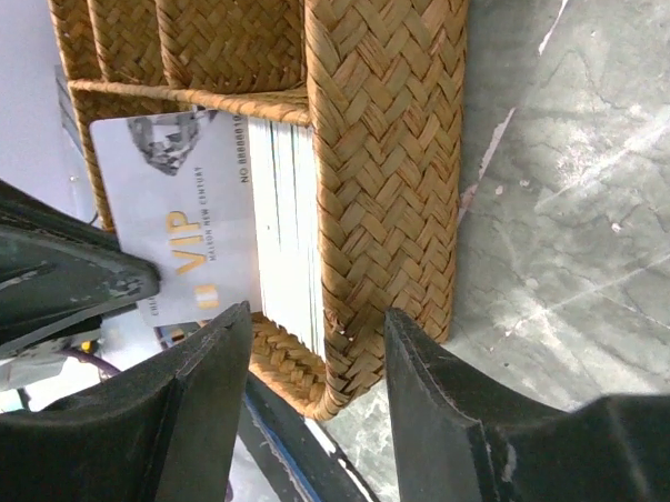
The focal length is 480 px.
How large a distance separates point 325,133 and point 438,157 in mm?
44

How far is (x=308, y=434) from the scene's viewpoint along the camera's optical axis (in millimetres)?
313

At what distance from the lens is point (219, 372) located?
0.106 m

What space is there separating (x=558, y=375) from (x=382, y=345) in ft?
0.190

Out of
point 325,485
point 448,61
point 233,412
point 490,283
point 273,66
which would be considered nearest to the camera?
point 233,412

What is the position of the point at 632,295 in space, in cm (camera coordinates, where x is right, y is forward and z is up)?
(8.2, 13.1, -1.2)

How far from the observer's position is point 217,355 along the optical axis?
0.105 metres

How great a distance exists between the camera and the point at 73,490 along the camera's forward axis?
0.053 m

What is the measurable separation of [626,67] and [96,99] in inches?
11.48

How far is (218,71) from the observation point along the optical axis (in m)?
0.188

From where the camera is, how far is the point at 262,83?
19.9cm

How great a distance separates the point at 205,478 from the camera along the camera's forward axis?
0.095m

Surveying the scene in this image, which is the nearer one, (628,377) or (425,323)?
(628,377)

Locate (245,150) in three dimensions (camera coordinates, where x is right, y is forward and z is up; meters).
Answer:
(-0.033, 0.176, 0.037)

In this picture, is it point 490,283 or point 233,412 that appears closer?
point 233,412

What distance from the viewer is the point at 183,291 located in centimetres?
19.1

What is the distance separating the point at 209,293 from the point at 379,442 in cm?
12.4

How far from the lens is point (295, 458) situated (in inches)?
13.33

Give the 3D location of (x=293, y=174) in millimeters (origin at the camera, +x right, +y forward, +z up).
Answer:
(-13, 155, 24)

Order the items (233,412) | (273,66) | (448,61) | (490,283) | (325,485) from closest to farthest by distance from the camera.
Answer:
(233,412) < (448,61) < (490,283) < (273,66) < (325,485)

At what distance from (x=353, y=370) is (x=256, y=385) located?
0.728 feet

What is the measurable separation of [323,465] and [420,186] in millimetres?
228
